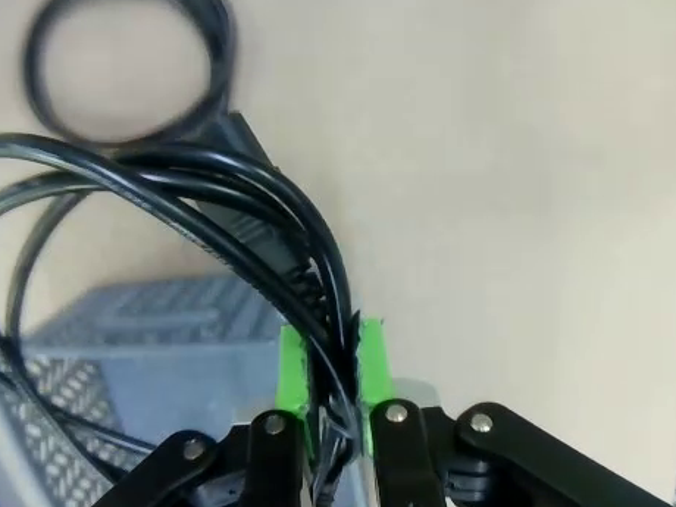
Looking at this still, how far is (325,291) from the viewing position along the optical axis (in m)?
0.15

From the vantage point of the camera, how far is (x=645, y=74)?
31.0 centimetres

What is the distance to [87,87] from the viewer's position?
33.1 cm

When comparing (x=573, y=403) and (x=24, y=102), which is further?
(x=573, y=403)

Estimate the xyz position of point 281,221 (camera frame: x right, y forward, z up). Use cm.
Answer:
(-1.5, 14.3, 0.9)

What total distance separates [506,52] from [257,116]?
166mm

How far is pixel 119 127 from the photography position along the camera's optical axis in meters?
0.34

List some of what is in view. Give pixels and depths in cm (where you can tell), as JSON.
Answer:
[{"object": "basket", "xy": [155, 315], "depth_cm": 30.4}, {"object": "coiled black cable", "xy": [155, 196]}]

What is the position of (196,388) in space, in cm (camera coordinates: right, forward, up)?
(-11.3, 40.8, -10.9)

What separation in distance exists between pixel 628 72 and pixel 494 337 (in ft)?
0.70

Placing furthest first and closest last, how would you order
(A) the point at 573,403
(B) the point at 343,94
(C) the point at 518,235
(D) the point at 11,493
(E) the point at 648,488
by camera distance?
(D) the point at 11,493 > (E) the point at 648,488 > (A) the point at 573,403 > (C) the point at 518,235 > (B) the point at 343,94

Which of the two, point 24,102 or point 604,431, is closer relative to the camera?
point 24,102

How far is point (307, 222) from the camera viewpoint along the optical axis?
0.463ft

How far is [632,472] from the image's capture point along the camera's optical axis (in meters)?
0.43

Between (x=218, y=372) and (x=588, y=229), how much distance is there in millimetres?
296

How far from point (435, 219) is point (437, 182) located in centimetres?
2.5

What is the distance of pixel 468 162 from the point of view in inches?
13.35

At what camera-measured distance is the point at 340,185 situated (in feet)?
1.14
